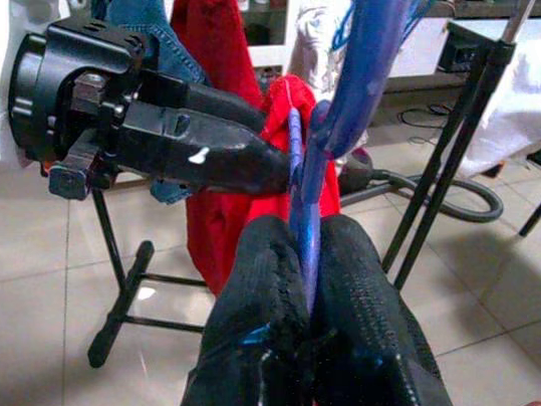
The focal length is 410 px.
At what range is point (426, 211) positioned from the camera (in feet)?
2.58

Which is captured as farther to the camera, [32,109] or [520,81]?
[520,81]

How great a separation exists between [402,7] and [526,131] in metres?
0.72

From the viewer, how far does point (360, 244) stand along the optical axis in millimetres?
77

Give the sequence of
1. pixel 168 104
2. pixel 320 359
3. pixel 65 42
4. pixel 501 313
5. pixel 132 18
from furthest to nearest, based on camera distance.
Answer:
pixel 501 313
pixel 132 18
pixel 168 104
pixel 65 42
pixel 320 359

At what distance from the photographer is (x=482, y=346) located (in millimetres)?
1024

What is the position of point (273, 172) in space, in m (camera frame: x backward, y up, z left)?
(-0.153, 0.011, -0.001)

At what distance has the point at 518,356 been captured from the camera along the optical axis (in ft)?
3.31

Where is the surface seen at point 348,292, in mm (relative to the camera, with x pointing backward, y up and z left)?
(-66, -15, -13)

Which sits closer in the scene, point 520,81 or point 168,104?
point 168,104

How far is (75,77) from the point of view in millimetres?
139

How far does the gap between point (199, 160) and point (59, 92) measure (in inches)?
2.01

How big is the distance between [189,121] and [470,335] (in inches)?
43.68

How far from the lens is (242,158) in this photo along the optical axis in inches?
5.80

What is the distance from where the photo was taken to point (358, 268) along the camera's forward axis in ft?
0.23

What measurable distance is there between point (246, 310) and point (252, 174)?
0.305 feet

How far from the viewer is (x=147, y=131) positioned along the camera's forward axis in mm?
140

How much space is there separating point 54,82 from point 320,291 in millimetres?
117

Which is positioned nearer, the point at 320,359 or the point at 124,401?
the point at 320,359

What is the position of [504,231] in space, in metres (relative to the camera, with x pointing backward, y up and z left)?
(-1.340, -0.094, -0.768)

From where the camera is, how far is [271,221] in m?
0.08

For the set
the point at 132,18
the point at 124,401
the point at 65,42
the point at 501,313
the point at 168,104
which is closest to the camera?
the point at 65,42

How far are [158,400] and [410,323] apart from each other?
95.1 cm
